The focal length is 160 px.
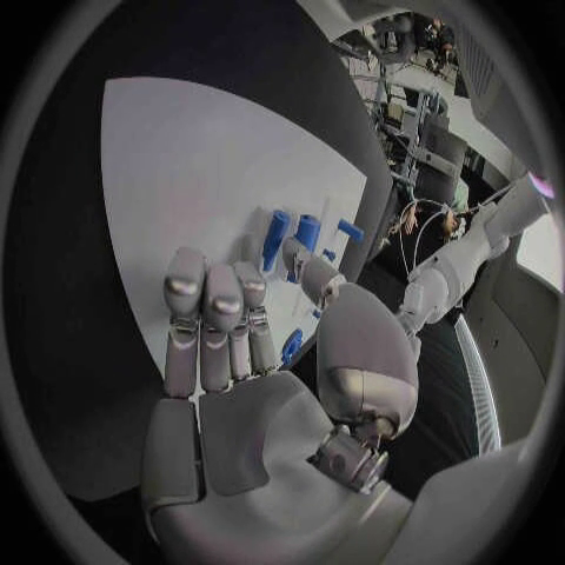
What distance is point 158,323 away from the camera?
0.11 meters

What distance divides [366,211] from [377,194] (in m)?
0.09

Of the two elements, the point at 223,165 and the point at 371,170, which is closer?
the point at 223,165

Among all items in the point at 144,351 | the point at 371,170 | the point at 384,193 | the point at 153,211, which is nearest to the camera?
the point at 153,211

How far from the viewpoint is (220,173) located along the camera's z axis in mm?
96

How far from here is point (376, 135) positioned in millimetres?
236

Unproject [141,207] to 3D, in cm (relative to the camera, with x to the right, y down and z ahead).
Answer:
(-8.1, -3.5, 6.9)

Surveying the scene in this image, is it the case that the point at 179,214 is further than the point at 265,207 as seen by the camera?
No

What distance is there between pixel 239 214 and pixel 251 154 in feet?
0.13

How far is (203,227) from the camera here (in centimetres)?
10.5

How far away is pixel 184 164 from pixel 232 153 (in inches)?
1.36

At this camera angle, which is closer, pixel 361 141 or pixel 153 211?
pixel 153 211

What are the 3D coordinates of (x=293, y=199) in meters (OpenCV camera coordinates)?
(0.016, -0.069, 0.158)

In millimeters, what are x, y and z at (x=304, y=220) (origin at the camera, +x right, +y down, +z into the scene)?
(25, -47, 149)

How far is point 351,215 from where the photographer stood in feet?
0.97

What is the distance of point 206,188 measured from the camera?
9.4cm

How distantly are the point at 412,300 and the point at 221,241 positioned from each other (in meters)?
0.38

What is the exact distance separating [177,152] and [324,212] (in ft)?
0.62

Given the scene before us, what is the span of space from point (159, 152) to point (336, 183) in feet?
0.69

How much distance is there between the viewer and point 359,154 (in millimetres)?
224

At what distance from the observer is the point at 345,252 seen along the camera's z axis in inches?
14.72

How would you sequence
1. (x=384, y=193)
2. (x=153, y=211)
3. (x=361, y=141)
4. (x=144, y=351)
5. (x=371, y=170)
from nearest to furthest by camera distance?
(x=153, y=211), (x=144, y=351), (x=361, y=141), (x=371, y=170), (x=384, y=193)

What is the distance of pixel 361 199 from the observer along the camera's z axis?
31.2 cm
